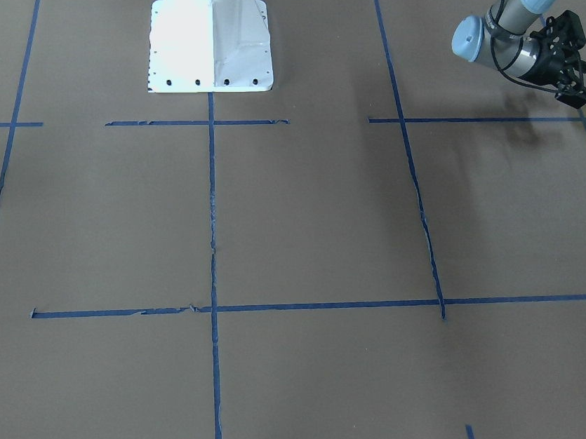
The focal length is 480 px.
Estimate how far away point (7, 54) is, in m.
1.042
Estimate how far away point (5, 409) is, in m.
0.754
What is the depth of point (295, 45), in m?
1.088
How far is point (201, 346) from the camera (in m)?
0.807
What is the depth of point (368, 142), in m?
0.992
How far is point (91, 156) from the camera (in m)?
0.952
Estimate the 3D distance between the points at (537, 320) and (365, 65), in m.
0.632
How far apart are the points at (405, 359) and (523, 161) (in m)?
0.506
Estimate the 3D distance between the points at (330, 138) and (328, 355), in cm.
44.8
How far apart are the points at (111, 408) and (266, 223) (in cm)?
41.4
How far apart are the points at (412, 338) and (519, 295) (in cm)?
22.5
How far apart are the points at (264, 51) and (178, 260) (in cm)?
52.2
